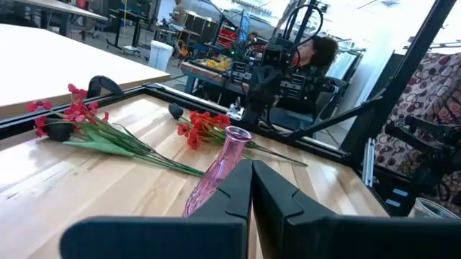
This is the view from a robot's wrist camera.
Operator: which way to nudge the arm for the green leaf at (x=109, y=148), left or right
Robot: The side of the gripper that the green leaf at (x=109, y=148) is on is the left.
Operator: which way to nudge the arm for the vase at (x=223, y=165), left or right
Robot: The side of the gripper that the vase at (x=223, y=165) is on is the left.
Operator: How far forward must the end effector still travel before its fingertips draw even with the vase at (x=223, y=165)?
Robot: Moving straight along its axis, the tool tip reaches the level of the vase at (x=223, y=165) after 13.8 cm.
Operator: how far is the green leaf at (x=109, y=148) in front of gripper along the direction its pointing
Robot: Along the tool axis, the green leaf at (x=109, y=148) sits beyond the tool tip by 27.6 cm.
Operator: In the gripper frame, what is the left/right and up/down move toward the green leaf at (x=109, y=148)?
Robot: Aligning the claw with the green leaf at (x=109, y=148) in gripper coordinates takes 22.6 cm left and 11.2 cm down.
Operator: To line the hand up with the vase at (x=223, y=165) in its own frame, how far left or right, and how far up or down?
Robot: The alignment correction needed for the vase at (x=223, y=165) in the gripper's frame is 2.0 cm left and 7.1 cm down.
